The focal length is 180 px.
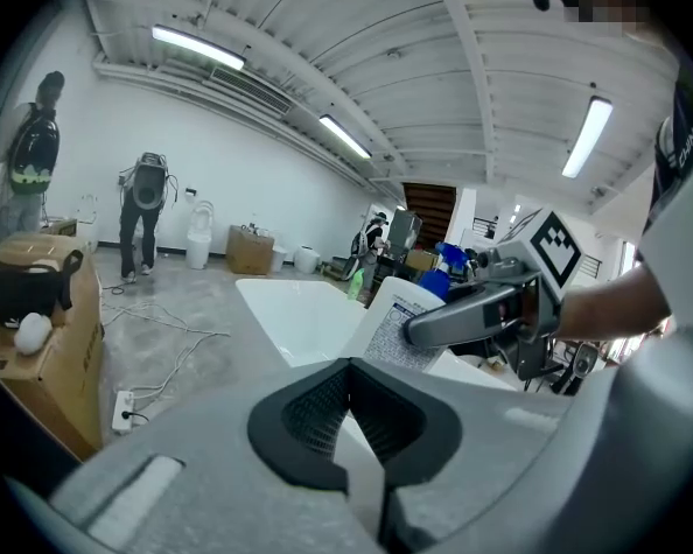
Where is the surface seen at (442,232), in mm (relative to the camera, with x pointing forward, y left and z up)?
(4133, -2487, 1145)

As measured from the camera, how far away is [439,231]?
4.189m

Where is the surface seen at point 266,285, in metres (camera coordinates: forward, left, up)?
(1.108, 0.526, -0.055)

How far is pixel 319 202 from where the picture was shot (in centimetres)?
409.1

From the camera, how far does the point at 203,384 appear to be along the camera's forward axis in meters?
0.787

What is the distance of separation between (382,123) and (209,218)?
3145mm

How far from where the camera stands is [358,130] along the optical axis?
2537 millimetres

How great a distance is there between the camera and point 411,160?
3.096m

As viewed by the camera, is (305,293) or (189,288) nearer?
(305,293)

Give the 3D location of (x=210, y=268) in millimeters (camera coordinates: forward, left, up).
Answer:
(2339, 2086, 115)

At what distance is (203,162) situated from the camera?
212.8 cm

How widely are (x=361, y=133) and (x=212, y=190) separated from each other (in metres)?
2.789

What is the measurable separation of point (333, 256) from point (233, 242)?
288.3cm

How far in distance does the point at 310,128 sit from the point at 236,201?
203.1cm

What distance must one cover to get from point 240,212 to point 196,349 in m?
2.766

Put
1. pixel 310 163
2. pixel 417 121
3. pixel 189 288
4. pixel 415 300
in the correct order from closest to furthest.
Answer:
pixel 415 300 → pixel 189 288 → pixel 417 121 → pixel 310 163

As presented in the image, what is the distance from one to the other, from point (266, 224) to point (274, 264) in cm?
90.4

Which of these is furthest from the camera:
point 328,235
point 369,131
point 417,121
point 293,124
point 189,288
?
point 328,235

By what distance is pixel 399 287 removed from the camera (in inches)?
5.91

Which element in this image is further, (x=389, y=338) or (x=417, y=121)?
(x=417, y=121)

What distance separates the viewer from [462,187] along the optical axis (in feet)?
9.532

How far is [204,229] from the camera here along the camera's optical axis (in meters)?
2.338

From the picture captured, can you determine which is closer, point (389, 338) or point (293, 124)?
point (389, 338)
